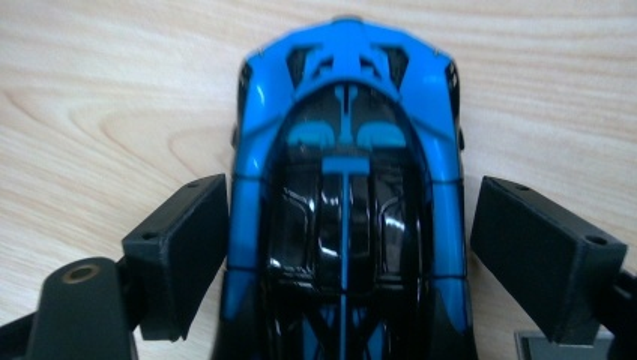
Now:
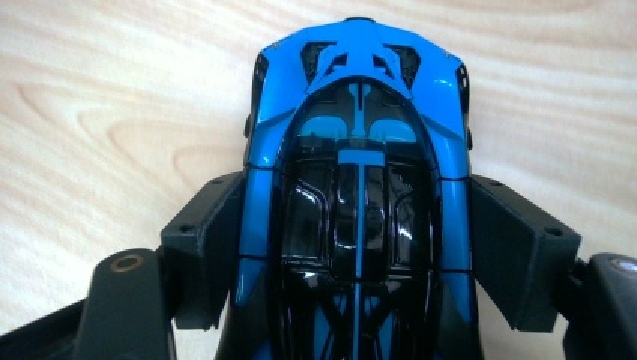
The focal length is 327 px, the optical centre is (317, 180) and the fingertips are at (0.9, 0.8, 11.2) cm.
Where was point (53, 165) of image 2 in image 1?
[46, 164]
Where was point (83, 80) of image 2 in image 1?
[70, 79]
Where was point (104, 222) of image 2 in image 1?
[103, 214]
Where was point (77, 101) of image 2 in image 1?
[67, 99]
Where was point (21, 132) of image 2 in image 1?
[11, 136]
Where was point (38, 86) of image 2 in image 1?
[25, 89]
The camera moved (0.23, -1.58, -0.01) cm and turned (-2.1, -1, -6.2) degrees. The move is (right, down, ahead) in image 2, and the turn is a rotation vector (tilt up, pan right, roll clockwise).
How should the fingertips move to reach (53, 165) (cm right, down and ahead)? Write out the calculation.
Match in image 1: (46, 164)
Lens distortion: small
Without the rotation = (46, 164) rotated by (2.1, 1, 6.2) degrees = (58, 124)
Shift in y = 124 − 165 = -41 px
Pixels from centre = 124 − 180 = -56 px
Depth = (focal length × move down − pixels from centre × move ahead) ÷ shift = (327 × (-1.58) − (-56) × (-0.01)) ÷ (-41) = (-516.66 − 0.56) ÷ (-41) = -517.22 ÷ (-41) = 12.6 cm
Right of the camera = (x − centre x) × depth ÷ focal length = (53 − 317) × 12.6 ÷ 327 = -10.2 cm
Down from the camera = (y − centre y) × depth ÷ focal length = (165 − 180) × 12.6 ÷ 327 = -0.6 cm
Offset = (right, down, depth) − fingertips = (-10.2, -0.6, 12.6) − (0.9, 0.8, 11.2) = (-11.1, -1.4, 1.4) cm
Is that point where the fingertips would close? no
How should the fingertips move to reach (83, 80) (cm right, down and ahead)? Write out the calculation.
Match in image 1: (70, 79)
Lens distortion: small
Without the rotation = (70, 79) rotated by (2.1, 1, 6.2) degrees = (89, 41)
Shift in y = 41 − 80 = -39 px
Pixels from centre = 41 − 180 = -139 px
Depth = (focal length × move down − pixels from centre × move ahead) ÷ shift = (327 × (-1.58) − (-139) × (-0.01)) ÷ (-39) = (-516.66 − 1.39) ÷ (-39) = -518.05 ÷ (-39) = 13.3 cm
Right of the camera = (x − centre x) × depth ÷ focal length = (83 − 317) × 13.3 ÷ 327 = -9.5 cm
Down from the camera = (y − centre y) × depth ÷ focal length = (80 − 180) × 13.3 ÷ 327 = -4.1 cm
Offset = (right, down, depth) − fingertips = (-9.5, -4.1, 13.3) − (0.9, 0.8, 11.2) = (-10.4, -4.9, 2.1) cm
Is that point where the fingertips would close? no
